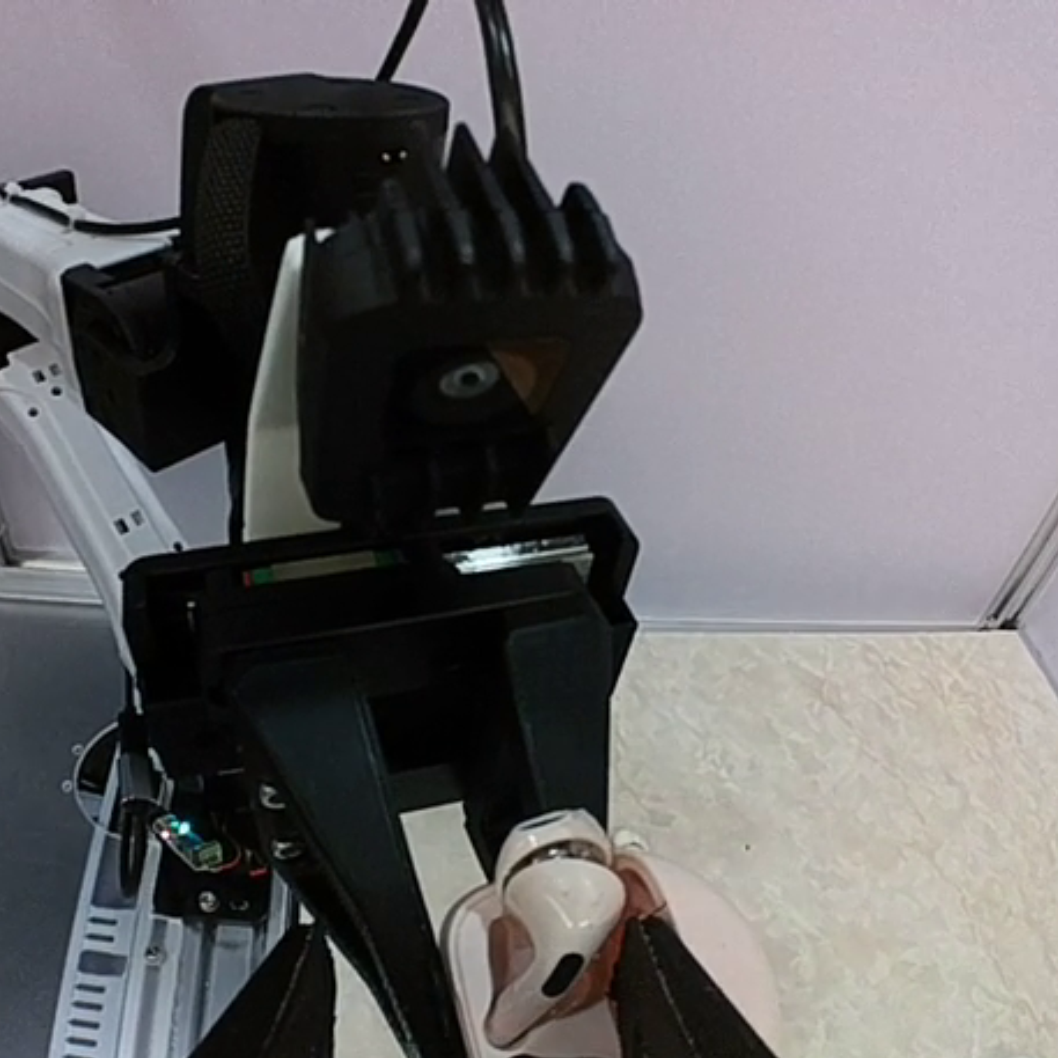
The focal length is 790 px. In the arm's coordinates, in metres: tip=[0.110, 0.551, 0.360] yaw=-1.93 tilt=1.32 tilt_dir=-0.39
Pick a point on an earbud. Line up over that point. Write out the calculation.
Earbud: pixel (563, 892)
Spot straight below the gripper: (472, 969)
Offset right in the image ≈ 0.009 m
Offset up in the image ≈ 0.004 m
Image right, in the arm's axes = (cos(yaw), sin(yaw)) = (cos(-1.93), sin(-1.93)) = (-0.352, -0.936)
Image up, in the arm's axes = (-sin(yaw), cos(yaw)) = (0.936, -0.352)
Move = offset right * image right + offset up * image up = 0.009 * (-0.352, -0.936) + 0.004 * (0.936, -0.352) = (0.001, -0.010) m
New position = tip + move = (0.110, 0.551) + (0.001, -0.010) = (0.111, 0.541) m
Length of the move = sqrt(0.001^2 + (-0.010)^2) = 0.010 m
Already lined up (within 0.02 m)? 0.010 < 0.02, so yes
